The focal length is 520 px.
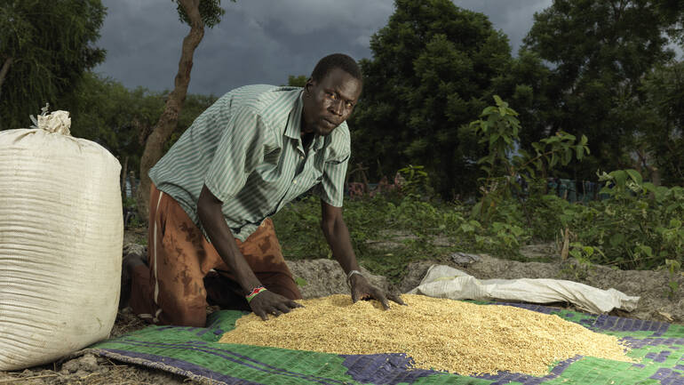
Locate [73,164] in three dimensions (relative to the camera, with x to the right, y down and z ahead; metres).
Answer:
(-1.06, -0.11, 2.04)

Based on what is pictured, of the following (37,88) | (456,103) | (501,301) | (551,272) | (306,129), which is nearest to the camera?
(306,129)

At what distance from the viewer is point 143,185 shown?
6629mm

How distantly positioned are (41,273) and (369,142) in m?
15.8

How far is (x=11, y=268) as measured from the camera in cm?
195

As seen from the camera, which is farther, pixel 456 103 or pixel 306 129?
pixel 456 103

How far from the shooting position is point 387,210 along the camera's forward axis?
5359 millimetres

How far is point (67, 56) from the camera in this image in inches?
467

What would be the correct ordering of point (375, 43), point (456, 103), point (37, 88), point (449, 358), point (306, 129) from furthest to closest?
point (375, 43) > point (456, 103) > point (37, 88) > point (306, 129) > point (449, 358)

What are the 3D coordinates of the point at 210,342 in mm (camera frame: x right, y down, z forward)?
(-498, 571, 1967)

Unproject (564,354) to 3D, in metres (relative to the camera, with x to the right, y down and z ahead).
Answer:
(0.80, 0.58, 1.85)

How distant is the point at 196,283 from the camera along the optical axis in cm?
238

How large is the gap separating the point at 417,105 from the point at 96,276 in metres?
15.0

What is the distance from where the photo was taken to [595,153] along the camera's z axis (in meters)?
16.4

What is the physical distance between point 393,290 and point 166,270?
1.71 meters

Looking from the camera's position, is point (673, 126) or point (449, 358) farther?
point (673, 126)

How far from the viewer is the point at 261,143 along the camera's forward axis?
203 cm

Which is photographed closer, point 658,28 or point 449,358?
point 449,358

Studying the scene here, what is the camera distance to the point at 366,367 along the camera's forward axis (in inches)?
65.6

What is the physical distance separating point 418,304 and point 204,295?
990mm

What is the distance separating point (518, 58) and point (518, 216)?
12.1 meters

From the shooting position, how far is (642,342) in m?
2.17

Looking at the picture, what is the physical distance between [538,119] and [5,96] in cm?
1381
